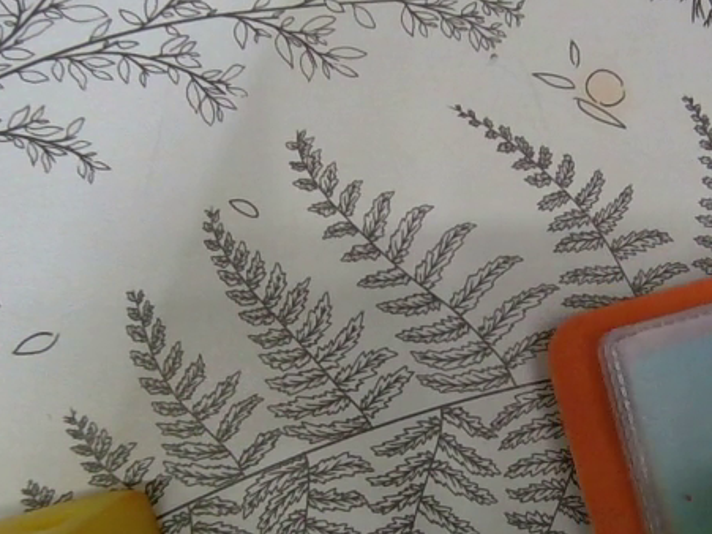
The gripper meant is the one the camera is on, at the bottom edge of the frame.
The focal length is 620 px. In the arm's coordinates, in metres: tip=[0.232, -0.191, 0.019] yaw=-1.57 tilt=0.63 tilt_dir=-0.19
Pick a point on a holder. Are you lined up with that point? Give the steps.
Holder: at (591, 432)
Spot straight below the gripper: (451, 505)
Gap right in the image ≈ 0.023 m
Gap up in the image ≈ 0.012 m
Image right, in the arm's axes = (cos(yaw), sin(yaw)) = (cos(-1.57), sin(-1.57)) = (0.001, -1.000)
Image up, in the arm's axes = (-sin(yaw), cos(yaw)) = (1.000, 0.001)
Move = gap right * image right + gap up * image up = 0.023 * (0.001, -1.000) + 0.012 * (1.000, 0.001) = (0.012, -0.023) m
Goal = tip + move = (0.232, -0.191) + (0.012, -0.023) = (0.244, -0.214) m
Distance to move = sqrt(0.012^2 + (-0.023)^2) = 0.026 m
Lined up (within 0.02 m)? 0.026 >= 0.02, so no
